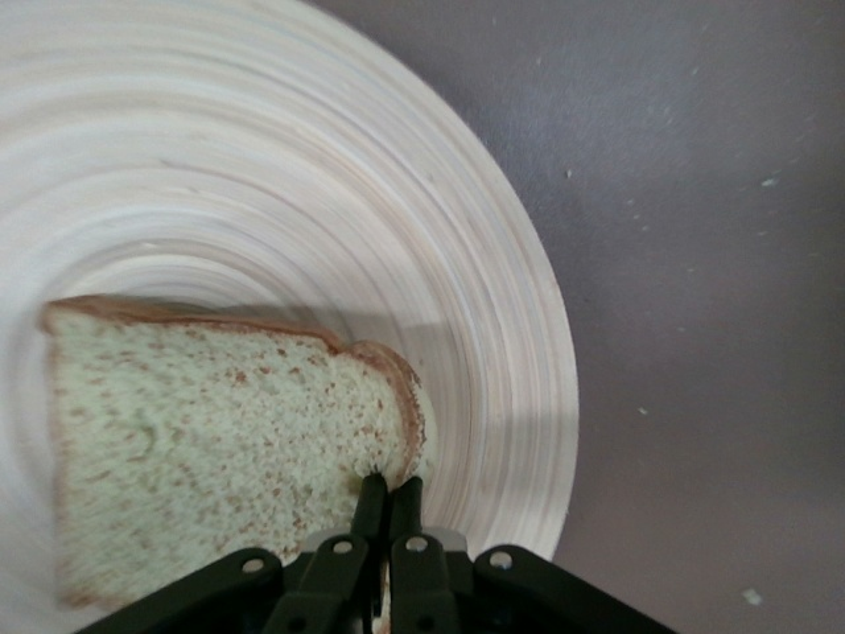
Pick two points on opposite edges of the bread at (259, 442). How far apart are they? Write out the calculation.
Actual size ≈ 13.8 cm
Opposite edges: (56, 454), (435, 432)
Apparent size = √((435 - 56)² + (454 - 432)²) = 380 px
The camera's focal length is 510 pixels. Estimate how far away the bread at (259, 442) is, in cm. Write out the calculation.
Distance = focal length · actual size / apparent size = 510 · 13.8 / 380 = 18.5 cm
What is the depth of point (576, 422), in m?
0.169
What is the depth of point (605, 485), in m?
0.226
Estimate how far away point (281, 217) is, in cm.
17.2
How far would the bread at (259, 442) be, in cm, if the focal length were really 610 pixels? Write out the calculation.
Distance = focal length · actual size / apparent size = 610 · 13.8 / 380 = 22.2 cm
